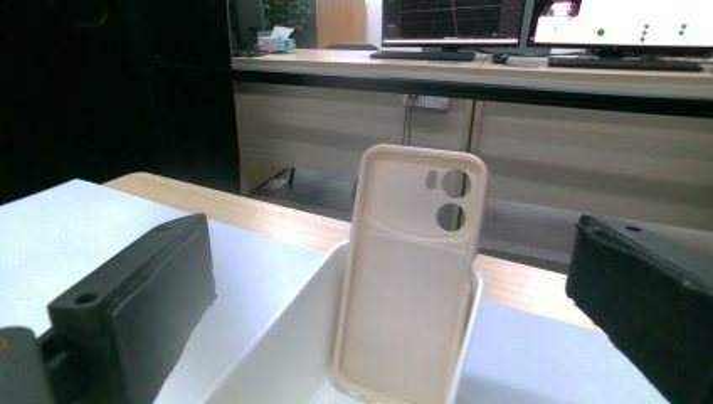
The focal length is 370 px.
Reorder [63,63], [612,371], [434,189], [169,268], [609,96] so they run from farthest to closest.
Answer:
[63,63] → [609,96] → [612,371] → [434,189] → [169,268]

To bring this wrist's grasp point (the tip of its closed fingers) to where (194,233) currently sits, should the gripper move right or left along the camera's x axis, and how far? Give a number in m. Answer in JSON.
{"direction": "left", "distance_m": 0.045}

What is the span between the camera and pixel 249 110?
5.716 ft

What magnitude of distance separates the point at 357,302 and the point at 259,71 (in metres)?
1.12

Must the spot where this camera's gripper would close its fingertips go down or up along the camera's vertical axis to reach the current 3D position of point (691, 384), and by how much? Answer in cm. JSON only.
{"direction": "down", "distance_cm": 2.5}

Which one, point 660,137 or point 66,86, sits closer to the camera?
point 660,137

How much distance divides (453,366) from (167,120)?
158.4 cm

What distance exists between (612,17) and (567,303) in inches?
54.20

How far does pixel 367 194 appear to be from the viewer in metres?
0.24

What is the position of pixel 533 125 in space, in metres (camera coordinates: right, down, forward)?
(0.618, -0.263, 1.265)

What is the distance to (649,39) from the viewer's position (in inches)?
49.15

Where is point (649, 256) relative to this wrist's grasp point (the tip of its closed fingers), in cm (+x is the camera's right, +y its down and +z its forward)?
(4.7, 0.4, -4.4)

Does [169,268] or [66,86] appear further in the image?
[66,86]

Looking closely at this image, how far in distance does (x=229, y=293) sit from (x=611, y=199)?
136.3 cm

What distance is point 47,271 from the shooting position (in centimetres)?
38.1

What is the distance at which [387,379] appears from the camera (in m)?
0.25

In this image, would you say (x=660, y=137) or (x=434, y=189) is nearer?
(x=434, y=189)

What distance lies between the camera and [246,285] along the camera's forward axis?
0.36m

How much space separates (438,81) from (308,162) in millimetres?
864

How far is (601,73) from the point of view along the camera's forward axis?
1.10m

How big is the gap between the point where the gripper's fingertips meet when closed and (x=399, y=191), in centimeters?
12.8

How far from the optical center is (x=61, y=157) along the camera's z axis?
52.43 inches

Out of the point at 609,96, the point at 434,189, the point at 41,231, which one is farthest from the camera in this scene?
the point at 609,96

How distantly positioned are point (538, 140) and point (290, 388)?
1303 mm

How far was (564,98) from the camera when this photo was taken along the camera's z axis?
86.6 centimetres

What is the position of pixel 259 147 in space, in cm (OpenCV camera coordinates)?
(-47.8, -26.7, 181.5)

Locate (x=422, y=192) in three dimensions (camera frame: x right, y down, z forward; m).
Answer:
(0.043, -0.005, 0.233)
